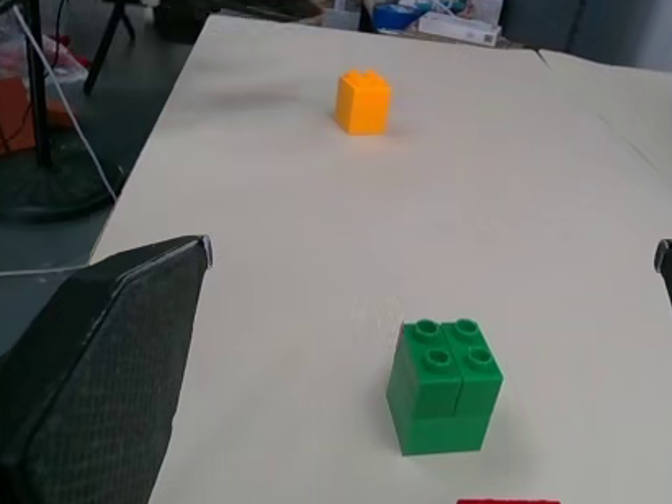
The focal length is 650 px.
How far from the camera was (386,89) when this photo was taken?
1.516ft

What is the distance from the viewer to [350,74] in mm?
464

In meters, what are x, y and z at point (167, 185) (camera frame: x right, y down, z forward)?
(-0.095, -0.038, 0.376)

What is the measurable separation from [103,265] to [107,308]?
1.3 cm

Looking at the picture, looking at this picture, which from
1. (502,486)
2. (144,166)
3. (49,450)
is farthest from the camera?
(144,166)

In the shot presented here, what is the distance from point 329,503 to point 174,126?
0.29 m

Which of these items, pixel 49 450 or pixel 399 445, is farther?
pixel 399 445

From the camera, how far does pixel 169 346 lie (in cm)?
8.8

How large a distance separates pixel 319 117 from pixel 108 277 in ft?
1.40

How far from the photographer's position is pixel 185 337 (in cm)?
9.5

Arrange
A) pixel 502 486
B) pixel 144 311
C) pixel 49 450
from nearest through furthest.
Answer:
1. pixel 49 450
2. pixel 144 311
3. pixel 502 486

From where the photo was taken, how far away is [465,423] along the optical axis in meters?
0.23

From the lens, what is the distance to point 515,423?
0.26m

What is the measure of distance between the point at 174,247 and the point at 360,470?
159mm

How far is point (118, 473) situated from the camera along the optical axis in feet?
0.24

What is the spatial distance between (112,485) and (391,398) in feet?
0.62

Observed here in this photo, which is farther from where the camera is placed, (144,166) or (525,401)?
(144,166)

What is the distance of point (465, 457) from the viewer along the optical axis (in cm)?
23.9

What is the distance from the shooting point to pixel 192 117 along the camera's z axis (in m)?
0.46

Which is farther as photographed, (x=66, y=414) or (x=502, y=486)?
(x=502, y=486)

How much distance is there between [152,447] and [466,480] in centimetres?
17.3

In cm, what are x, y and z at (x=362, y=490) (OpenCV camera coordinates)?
(0.9, 8.0, 22.3)

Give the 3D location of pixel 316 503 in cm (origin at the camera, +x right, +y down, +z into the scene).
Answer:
(-0.6, 8.1, 21.7)
